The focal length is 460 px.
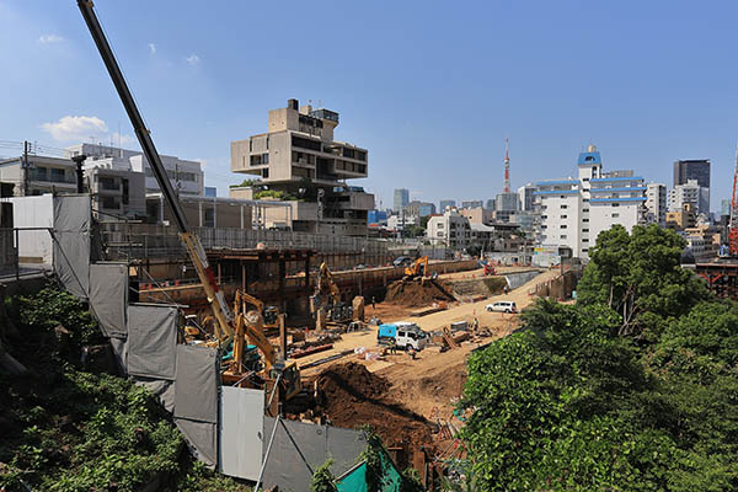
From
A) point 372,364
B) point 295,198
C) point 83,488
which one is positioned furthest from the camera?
point 295,198

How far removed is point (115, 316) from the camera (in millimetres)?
15242

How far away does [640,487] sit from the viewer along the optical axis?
10062mm

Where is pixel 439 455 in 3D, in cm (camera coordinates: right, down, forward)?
(234, 692, 1530)

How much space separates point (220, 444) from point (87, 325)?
651 cm

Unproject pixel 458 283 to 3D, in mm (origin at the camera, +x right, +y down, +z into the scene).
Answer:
(10996, 4626, 57156)

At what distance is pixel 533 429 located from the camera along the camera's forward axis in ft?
38.4

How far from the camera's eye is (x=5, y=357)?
12148 mm

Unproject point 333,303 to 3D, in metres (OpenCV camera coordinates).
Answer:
(-2.98, 4.87, 39.47)

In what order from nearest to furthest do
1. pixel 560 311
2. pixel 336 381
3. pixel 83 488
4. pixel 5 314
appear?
pixel 83 488
pixel 5 314
pixel 560 311
pixel 336 381

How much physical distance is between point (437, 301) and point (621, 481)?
4015cm

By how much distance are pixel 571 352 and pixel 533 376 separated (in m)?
2.88

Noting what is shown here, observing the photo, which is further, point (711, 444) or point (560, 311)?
point (560, 311)

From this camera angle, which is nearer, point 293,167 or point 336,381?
point 336,381

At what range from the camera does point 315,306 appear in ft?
126

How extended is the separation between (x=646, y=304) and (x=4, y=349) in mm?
30455

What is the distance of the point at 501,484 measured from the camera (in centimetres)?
1123

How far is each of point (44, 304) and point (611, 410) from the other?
17.8m

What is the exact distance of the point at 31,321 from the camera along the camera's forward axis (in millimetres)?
14266

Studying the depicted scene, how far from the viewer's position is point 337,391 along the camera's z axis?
19594 millimetres

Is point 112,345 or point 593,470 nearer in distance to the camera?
point 593,470

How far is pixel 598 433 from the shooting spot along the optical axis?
11.1 meters

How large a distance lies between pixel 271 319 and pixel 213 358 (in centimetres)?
1966
